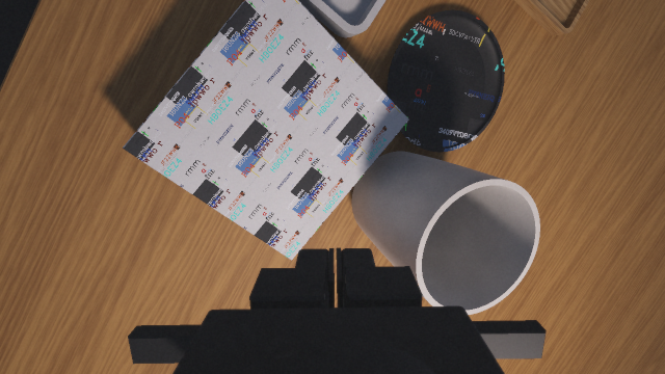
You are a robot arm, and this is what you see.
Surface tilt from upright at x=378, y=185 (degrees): 2
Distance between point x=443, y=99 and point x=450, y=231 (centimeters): 14.6
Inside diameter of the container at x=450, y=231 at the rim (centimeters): 10.6
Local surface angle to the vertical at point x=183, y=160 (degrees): 90
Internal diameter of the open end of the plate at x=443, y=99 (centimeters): 13.8
